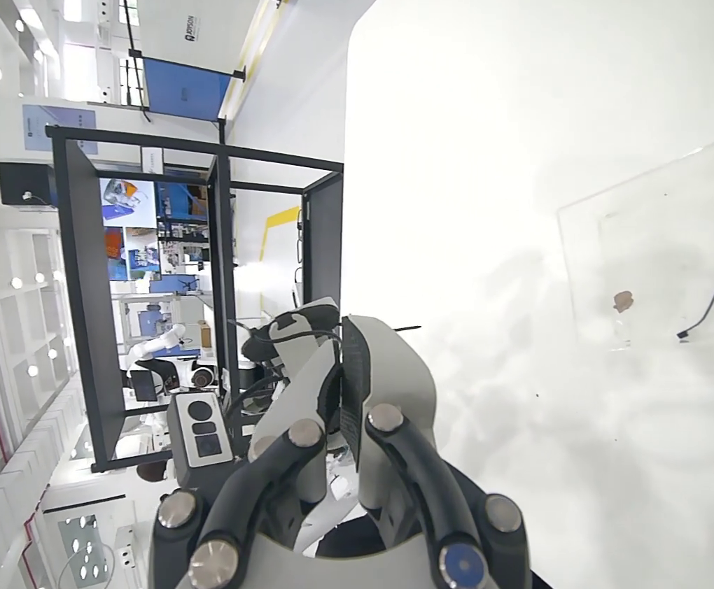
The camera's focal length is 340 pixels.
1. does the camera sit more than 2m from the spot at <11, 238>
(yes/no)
yes
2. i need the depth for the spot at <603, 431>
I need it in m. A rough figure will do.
About 0.23m.
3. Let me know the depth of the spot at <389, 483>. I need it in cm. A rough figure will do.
The spot at <389, 483> sits about 8cm away.
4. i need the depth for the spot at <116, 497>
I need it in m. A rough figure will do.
Depth: 3.87m.
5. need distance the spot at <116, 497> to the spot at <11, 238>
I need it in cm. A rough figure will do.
Roughly 337cm in a straight line.
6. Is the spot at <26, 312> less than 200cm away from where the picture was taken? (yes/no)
no
